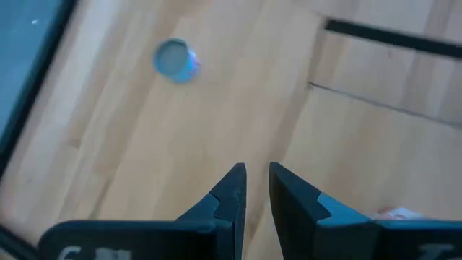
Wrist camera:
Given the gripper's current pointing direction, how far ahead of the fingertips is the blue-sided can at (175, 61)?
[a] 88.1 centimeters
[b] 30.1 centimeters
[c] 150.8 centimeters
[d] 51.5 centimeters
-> [b] 30.1 centimeters
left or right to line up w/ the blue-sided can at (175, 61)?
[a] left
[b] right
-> [a] left
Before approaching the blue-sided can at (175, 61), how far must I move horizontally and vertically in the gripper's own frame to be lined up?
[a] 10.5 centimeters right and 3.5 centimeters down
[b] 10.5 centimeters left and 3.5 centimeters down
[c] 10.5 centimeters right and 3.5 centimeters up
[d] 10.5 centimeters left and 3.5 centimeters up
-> [d] 10.5 centimeters left and 3.5 centimeters up
